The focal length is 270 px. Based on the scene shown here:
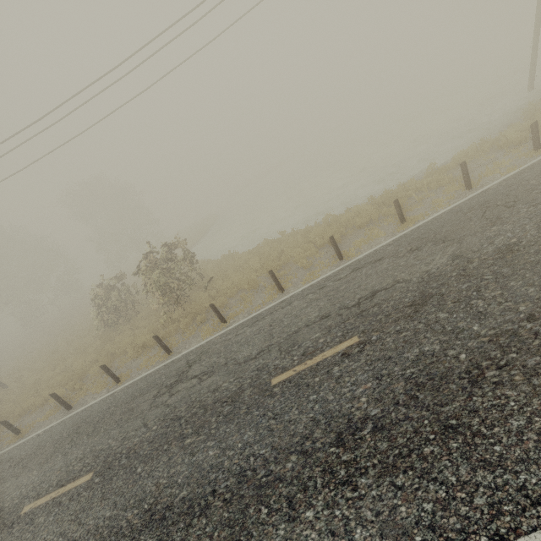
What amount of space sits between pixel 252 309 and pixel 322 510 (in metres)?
6.89

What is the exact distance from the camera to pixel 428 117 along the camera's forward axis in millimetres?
26500

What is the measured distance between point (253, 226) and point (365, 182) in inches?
428

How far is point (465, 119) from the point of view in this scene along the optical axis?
1881 centimetres

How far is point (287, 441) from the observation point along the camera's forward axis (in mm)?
4883

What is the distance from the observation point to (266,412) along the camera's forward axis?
566 centimetres

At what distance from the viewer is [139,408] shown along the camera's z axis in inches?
324

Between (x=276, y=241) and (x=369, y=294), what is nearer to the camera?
(x=369, y=294)

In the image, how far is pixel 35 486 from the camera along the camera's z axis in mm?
7574

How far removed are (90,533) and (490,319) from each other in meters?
8.72

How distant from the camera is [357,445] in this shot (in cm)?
425

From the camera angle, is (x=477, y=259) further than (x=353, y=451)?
Yes

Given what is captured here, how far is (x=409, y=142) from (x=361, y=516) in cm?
2479

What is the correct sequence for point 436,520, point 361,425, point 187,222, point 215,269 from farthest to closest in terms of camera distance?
point 187,222
point 215,269
point 361,425
point 436,520

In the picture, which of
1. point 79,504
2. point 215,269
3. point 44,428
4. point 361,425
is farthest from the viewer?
point 215,269

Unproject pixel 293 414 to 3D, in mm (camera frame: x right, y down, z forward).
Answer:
(454, 2812, 5277)

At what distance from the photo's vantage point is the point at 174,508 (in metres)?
4.93

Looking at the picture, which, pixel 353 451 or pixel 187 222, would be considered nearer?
pixel 353 451
